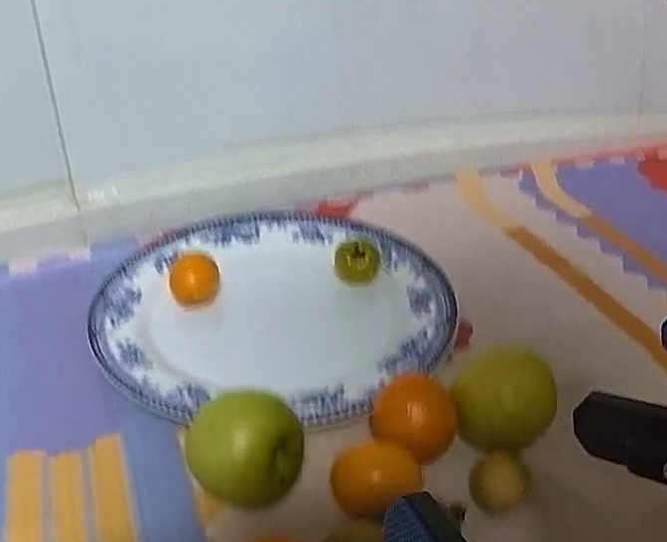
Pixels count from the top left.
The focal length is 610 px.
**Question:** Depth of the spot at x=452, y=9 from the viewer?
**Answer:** The spot at x=452, y=9 sits about 46.9 centimetres away.

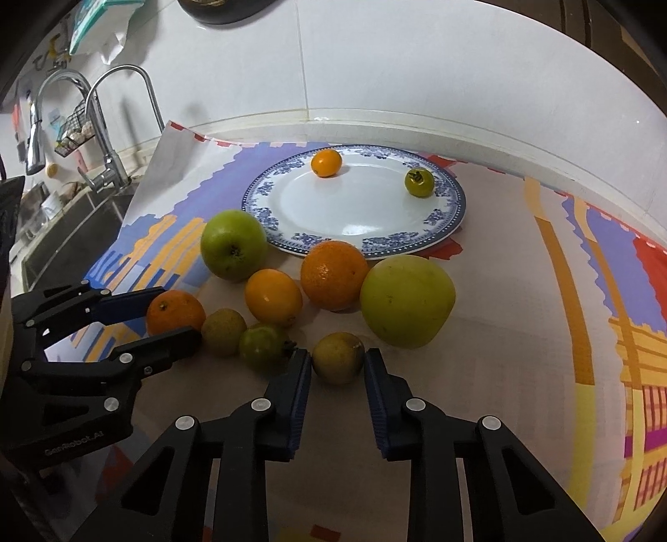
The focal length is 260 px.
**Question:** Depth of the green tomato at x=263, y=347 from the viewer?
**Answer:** The green tomato at x=263, y=347 sits about 12.2 centimetres away.

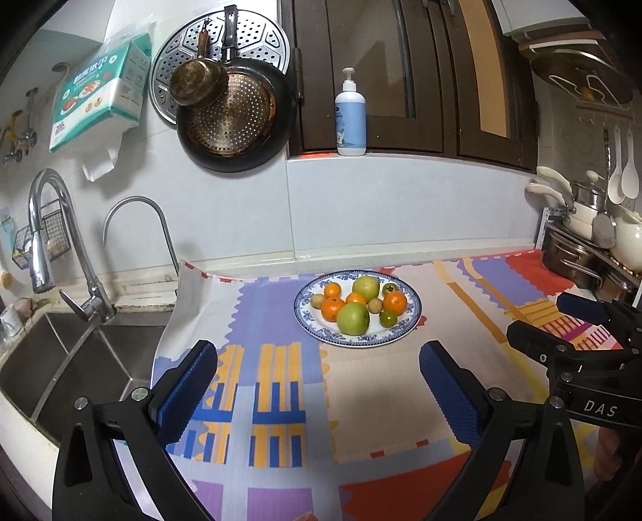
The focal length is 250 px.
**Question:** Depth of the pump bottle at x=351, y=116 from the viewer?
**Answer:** The pump bottle at x=351, y=116 sits about 39.4 centimetres away.

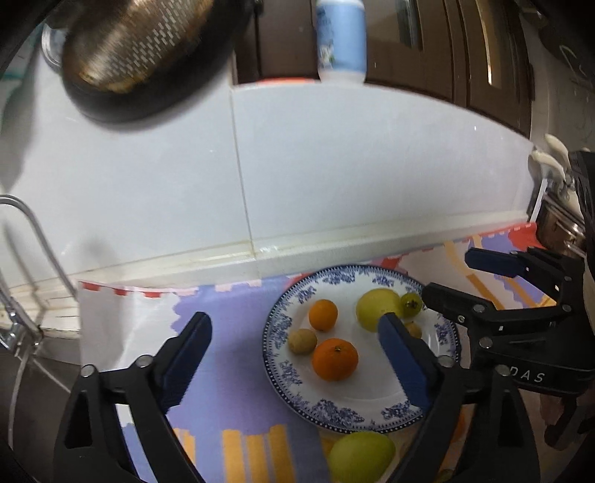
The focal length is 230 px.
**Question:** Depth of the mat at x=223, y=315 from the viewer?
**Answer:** The mat at x=223, y=315 sits about 26.1 centimetres away.

